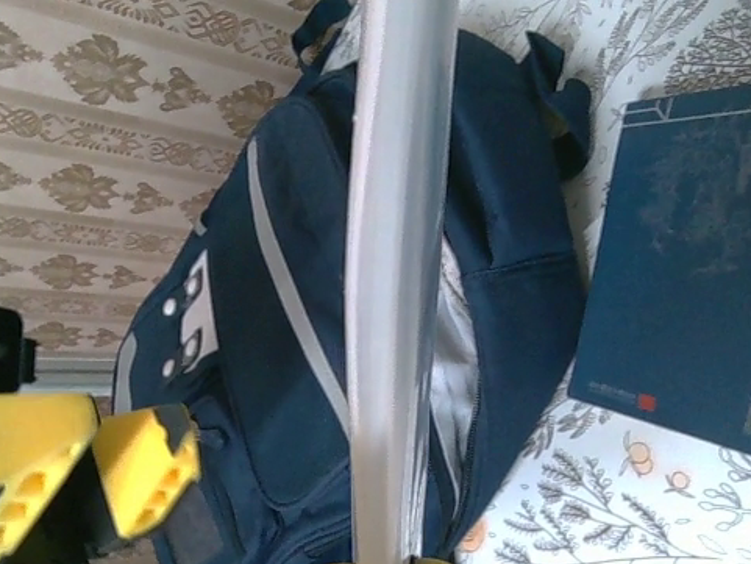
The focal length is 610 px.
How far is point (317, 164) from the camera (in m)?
0.330
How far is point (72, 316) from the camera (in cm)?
79.2
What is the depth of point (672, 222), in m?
0.235
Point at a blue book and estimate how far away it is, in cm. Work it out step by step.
Pixel: (726, 325)
Opposite edges: (718, 91), (718, 442)
Span in the image = 442 - 91 = 351 px
Real span ≈ 12.9 cm
Depth = focal length * real span / span in the image = 610 * 12.9 / 351 = 22.4 cm
